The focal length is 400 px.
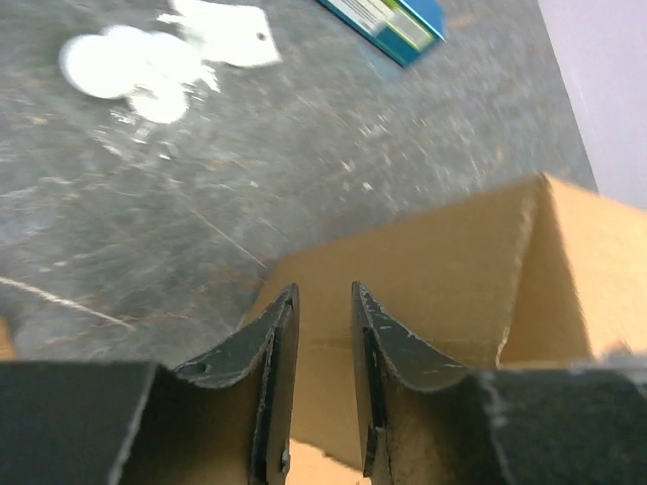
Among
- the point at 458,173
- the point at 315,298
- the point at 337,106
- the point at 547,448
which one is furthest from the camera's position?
the point at 458,173

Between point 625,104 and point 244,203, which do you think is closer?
point 244,203

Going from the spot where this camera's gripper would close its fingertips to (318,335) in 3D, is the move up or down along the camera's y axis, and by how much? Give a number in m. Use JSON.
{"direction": "down", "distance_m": 0.024}

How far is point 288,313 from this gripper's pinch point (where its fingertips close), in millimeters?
37

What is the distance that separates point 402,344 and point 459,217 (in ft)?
0.26

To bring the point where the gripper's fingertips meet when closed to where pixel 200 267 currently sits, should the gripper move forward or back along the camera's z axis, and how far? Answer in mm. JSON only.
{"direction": "forward", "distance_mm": 96}

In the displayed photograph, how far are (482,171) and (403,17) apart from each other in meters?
0.19

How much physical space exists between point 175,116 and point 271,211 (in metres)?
0.09

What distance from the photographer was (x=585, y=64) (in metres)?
0.64

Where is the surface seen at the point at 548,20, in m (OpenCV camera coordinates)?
(0.375, -0.382, 0.673)

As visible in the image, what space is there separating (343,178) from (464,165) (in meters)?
0.17

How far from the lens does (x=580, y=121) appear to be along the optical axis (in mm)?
651

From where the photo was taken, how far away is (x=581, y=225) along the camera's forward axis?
0.13 metres

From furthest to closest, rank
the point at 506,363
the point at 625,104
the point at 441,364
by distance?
the point at 625,104 → the point at 506,363 → the point at 441,364

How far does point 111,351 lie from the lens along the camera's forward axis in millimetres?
210

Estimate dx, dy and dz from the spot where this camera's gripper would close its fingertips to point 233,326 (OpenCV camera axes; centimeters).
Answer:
(-5.9, 3.3, 10.0)

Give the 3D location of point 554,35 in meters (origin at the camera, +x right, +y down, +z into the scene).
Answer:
(0.383, -0.354, 0.668)

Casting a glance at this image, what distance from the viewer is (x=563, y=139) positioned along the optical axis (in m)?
0.60

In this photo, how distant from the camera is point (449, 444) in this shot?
0.04 metres

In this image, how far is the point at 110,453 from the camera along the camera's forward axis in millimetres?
29

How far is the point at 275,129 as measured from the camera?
299 millimetres

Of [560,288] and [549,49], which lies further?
[549,49]

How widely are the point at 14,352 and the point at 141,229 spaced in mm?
84

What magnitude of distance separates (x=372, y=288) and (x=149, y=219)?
143 mm

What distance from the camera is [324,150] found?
1.056 feet

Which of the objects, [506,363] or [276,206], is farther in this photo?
[276,206]

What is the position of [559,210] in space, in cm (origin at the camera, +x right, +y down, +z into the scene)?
(7.3, -1.0, 12.5)
